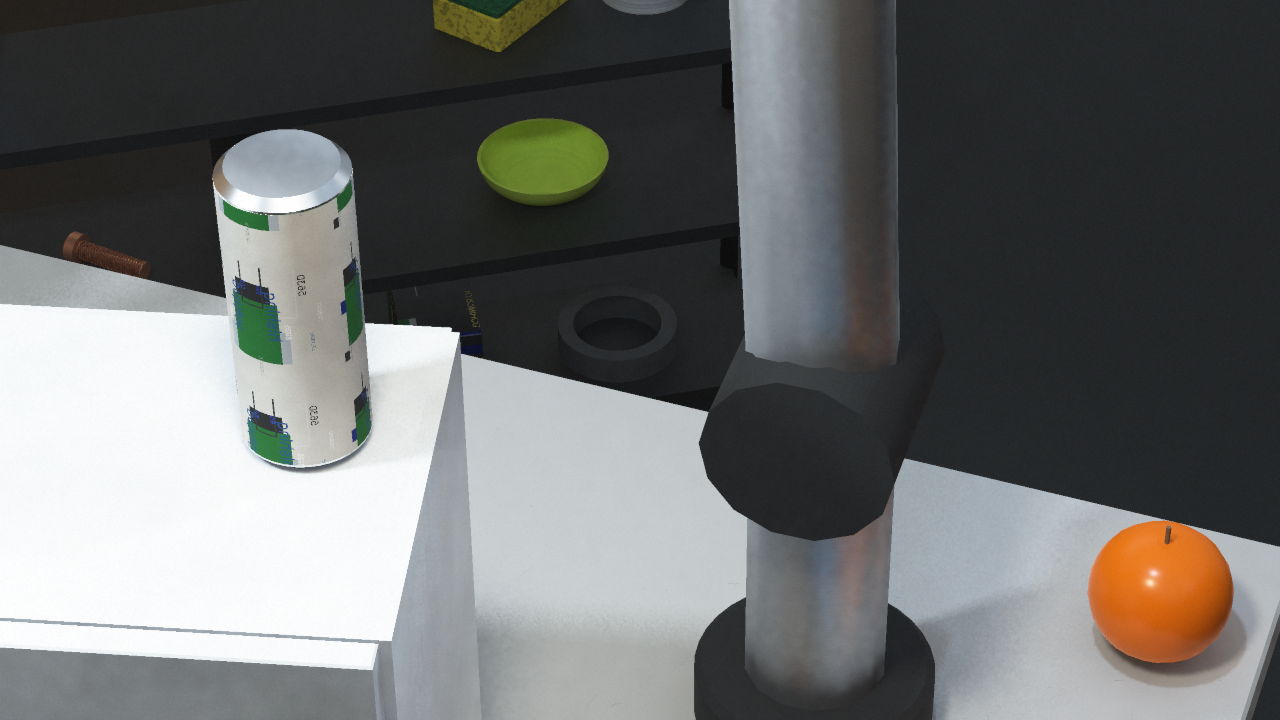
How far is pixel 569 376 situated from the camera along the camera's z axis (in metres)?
2.71

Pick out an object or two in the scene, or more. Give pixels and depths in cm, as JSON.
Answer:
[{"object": "can", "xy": [294, 296], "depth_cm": 121.7}]

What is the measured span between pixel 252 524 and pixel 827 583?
1.030 feet

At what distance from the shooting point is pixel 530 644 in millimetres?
1590

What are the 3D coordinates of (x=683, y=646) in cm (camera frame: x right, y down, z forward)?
(2.2, 14.3, 158.8)

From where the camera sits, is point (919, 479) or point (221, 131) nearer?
point (919, 479)

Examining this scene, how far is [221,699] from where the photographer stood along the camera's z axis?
1207 millimetres

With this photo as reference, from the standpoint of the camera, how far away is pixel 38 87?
2451mm

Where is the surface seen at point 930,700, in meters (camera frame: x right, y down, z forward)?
(0.139, 0.163, 1.520)

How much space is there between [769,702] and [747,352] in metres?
0.20

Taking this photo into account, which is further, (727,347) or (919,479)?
(727,347)

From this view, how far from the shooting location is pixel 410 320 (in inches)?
104.60

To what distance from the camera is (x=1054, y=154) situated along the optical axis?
9.782 feet

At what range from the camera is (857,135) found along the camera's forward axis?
51.35 inches

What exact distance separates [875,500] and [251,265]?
32.3 cm

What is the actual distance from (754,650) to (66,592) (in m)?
0.40

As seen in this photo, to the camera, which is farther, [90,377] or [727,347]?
[727,347]

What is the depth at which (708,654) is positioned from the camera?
1534mm
